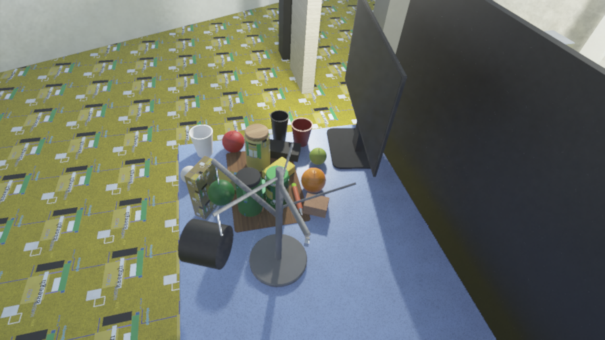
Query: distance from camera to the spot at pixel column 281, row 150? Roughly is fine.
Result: approx. 1189 mm
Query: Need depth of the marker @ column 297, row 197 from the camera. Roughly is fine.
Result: approx. 1069 mm
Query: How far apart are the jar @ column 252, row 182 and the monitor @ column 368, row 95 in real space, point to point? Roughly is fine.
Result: approx. 437 mm
